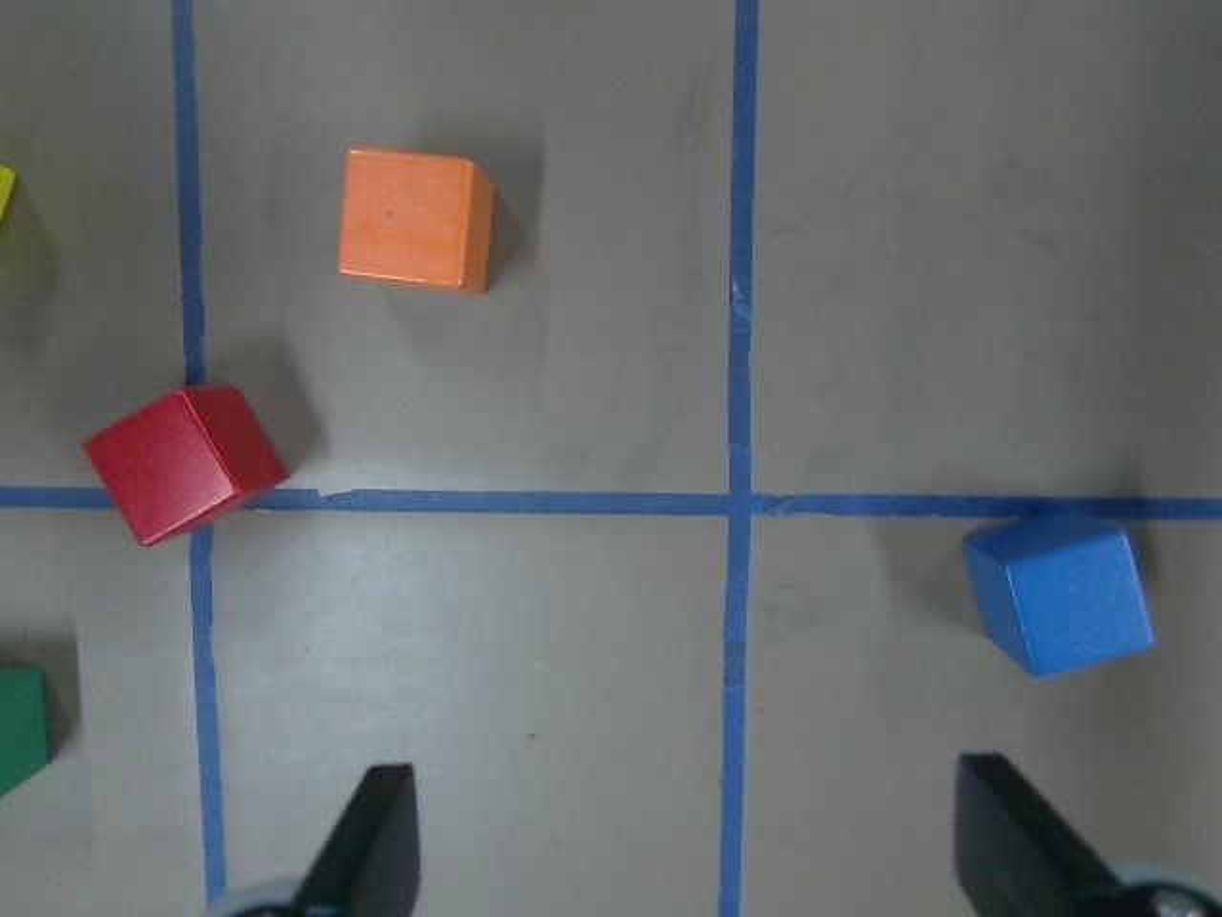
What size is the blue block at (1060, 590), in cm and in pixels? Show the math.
Actual size ≈ 6.4 cm
Edge pixels: (981, 611), (1136, 572)
Size in pixels = sqrt((1136 - 981)^2 + (611 - 572)^2) = 160 px
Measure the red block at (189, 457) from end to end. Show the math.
Actual size ≈ 6.4 cm
Edge pixels: (114, 499), (256, 420)
Size in pixels = sqrt((256 - 114)^2 + (499 - 420)^2) = 162 px
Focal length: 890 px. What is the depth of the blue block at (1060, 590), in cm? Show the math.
Depth = focal length * actual size / size in pixels = 890 * 6.4 / 160 = 35.6 cm
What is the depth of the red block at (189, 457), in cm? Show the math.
Depth = focal length * actual size / size in pixels = 890 * 6.4 / 162 = 35.2 cm
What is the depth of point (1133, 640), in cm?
34.5
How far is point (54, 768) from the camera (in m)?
0.422
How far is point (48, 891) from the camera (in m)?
0.429
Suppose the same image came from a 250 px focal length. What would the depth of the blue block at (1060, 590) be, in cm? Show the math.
Depth = focal length * actual size / size in pixels = 250 * 6.4 / 160 = 10.0 cm
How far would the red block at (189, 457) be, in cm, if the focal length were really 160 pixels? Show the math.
Depth = focal length * actual size / size in pixels = 160 * 6.4 / 162 = 6.3 cm
